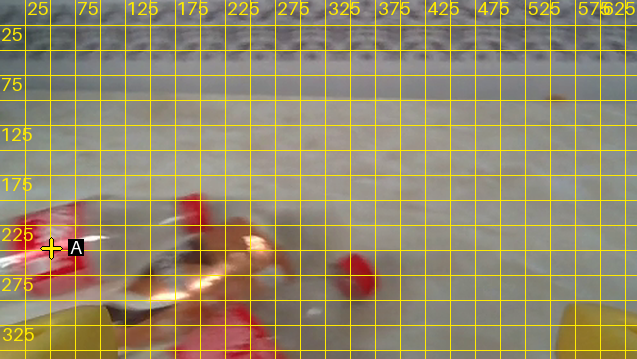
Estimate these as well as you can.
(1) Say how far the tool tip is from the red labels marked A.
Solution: 312 mm.
